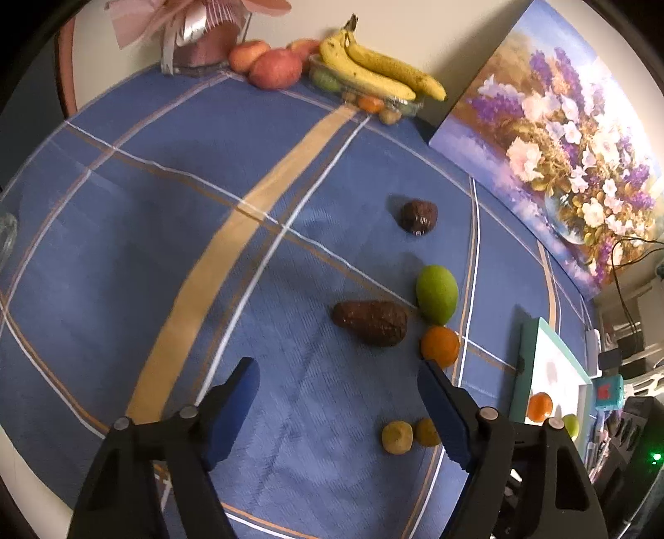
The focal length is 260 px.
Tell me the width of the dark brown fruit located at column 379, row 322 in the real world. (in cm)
3.0
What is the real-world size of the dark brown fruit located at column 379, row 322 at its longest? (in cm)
5.2
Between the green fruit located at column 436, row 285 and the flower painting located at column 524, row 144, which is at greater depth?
flower painting
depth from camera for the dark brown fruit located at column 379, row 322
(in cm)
17.0
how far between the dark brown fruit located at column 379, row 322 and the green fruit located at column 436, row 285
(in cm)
6.4
